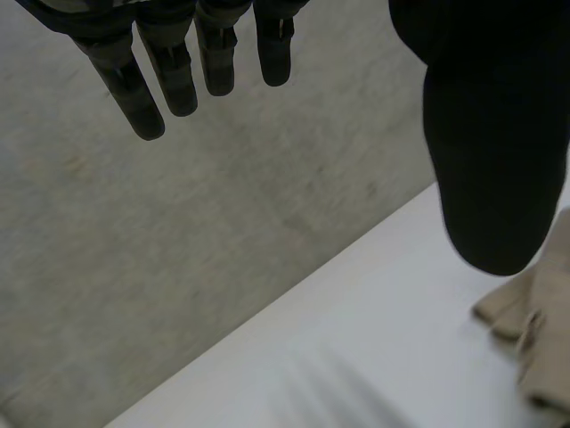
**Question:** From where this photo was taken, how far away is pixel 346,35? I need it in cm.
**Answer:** 73.4

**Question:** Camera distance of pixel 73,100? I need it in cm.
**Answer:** 60.1

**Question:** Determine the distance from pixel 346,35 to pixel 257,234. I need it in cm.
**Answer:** 45.8

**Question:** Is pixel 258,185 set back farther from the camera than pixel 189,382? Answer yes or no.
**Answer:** Yes.

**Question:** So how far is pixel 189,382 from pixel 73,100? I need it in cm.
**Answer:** 52.4

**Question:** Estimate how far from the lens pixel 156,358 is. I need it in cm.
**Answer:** 64.2

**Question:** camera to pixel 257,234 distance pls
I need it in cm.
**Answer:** 68.9

